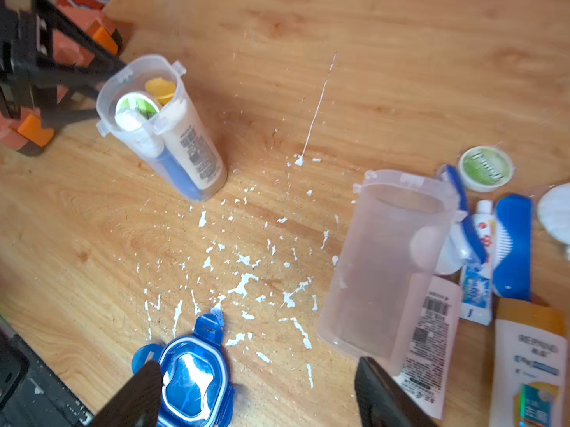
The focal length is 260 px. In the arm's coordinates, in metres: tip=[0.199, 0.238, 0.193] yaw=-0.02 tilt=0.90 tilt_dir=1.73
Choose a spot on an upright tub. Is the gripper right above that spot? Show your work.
Upright tub: at (101, 102)
Going straight down, the gripper lands at: (303, 359)
Error right in the picture: about -0.154 m
Error up in the picture: about 0.194 m
Picture right, in the arm's axes = (cos(yaw), sin(yaw)) = (cos(-0.02), sin(-0.02)) = (1.000, -0.020)
Picture up, in the arm's axes = (-sin(yaw), cos(yaw)) = (0.020, 1.000)
Move = error right * picture right + error up * picture up = -0.154 * (1.000, -0.020) + 0.194 * (0.020, 1.000) = (-0.150, 0.197) m
Target = tip + move = (0.199, 0.238) + (-0.150, 0.197) = (0.049, 0.435) m
Length of the move = sqrt((-0.150)^2 + 0.197^2) = 0.248 m
Lined up (within 0.02 m)? 0.248 >= 0.02, so no
